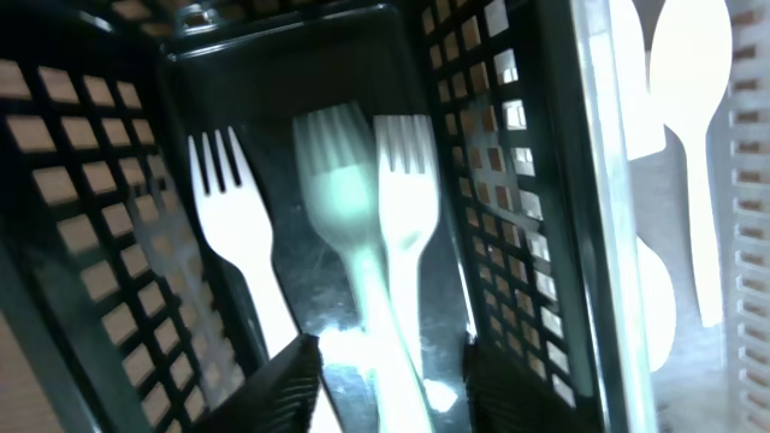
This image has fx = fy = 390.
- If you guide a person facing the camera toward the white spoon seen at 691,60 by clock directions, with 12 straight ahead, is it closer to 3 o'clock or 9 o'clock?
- 9 o'clock
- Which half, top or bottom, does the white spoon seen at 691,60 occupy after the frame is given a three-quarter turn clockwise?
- top
